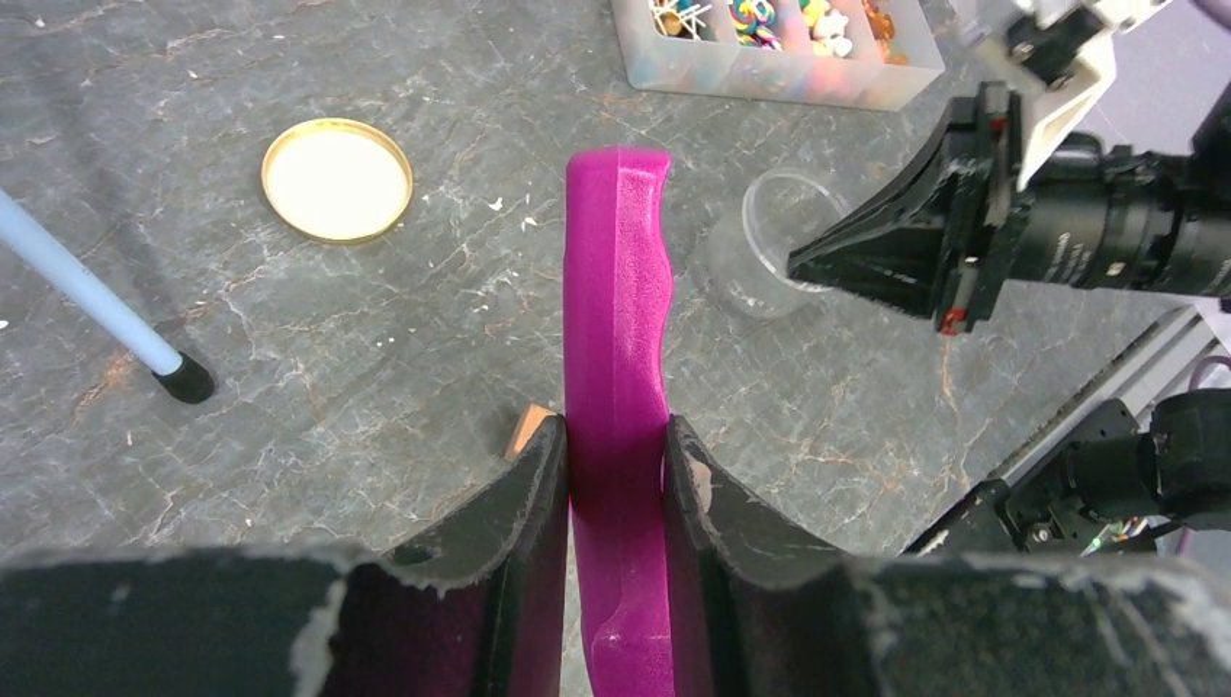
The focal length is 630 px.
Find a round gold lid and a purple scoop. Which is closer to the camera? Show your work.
Round gold lid: pixel (336, 167), depth ~ 39.4 cm
Purple scoop: pixel (617, 267), depth ~ 12.6 cm
Compare the depths: 12.6 < 39.4
Closer: purple scoop
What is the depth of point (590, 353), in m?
0.131
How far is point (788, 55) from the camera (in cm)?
50.0
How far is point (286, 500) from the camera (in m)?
0.331
